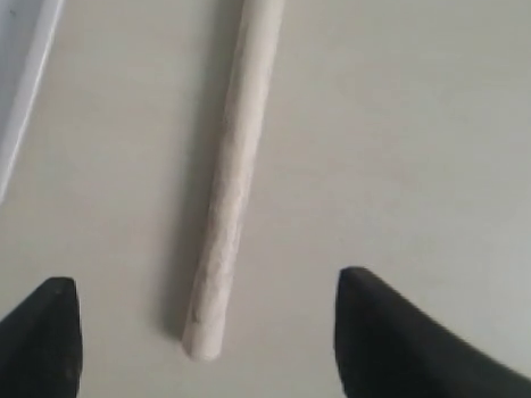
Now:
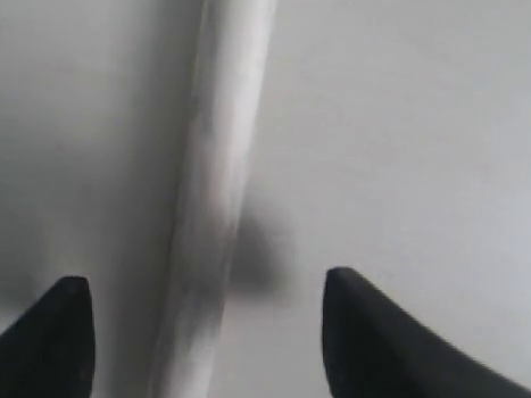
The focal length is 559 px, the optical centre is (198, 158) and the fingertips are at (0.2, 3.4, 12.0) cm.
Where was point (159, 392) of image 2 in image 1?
[196, 305]
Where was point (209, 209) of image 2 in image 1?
[229, 192]
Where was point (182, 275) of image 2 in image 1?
[212, 232]
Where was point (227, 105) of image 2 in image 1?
[243, 127]
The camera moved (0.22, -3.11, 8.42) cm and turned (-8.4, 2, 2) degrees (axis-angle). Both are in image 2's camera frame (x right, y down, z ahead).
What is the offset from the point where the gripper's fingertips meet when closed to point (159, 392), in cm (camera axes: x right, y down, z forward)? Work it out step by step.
In image 1: (196, 305)
Lens distortion: small
Corrected for the turn = (196, 305) rotated by (8.4, -2, -2) degrees = (180, 220)
Parallax in y = 220 − 392 = -172 px
Pixels from centre = 220 − 158 = 62 px
Depth = (focal length × move down − pixels from centre × move ahead) ÷ parallax = (559 × (-3.11) − 62 × 8.42) ÷ (-172) = (-1738.49 − 522.04) ÷ (-172) = -2260.53 ÷ (-172) = 13.1 cm
Right of the camera = (x − centre x) × depth ÷ focal length = (159 − 198) × 13.1 ÷ 559 = -0.9 cm
Down from the camera = (y − centre y) × depth ÷ focal length = (392 − 158) × 13.1 ÷ 559 = 5.5 cm
Offset = (right, down, depth) − fingertips = (-0.9, 5.5, 13.1) − (0.2, 3.4, 12.0) = (-1.1, 2.1, 1.1) cm
Between the fingers? no
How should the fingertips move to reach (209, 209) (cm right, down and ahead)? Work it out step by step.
In image 1: (229, 192)
Lens distortion: small
Corrected for the turn = (229, 192) rotated by (8.4, -2, -2) degrees = (209, 109)
Parallax in y = 109 − 209 = -100 px
Pixels from centre = 109 − 158 = -49 px
Depth = (focal length × move down − pixels from centre × move ahead) ÷ parallax = (559 × (-3.11) − (-49) × 8.42) ÷ (-100) = (-1738.49 − (-412.58)) ÷ (-100) = -1325.91 ÷ (-100) = 13.3 cm
Right of the camera = (x − centre x) × depth ÷ focal length = (209 − 198) × 13.3 ÷ 559 = 0.3 cm
Down from the camera = (y − centre y) × depth ÷ focal length = (209 − 158) × 13.3 ÷ 559 = 1.2 cm
Offset = (right, down, depth) − fingertips = (0.3, 1.2, 13.3) − (0.2, 3.4, 12.0) = (0.1, -2.2, 1.3) cm
Between the fingers? no
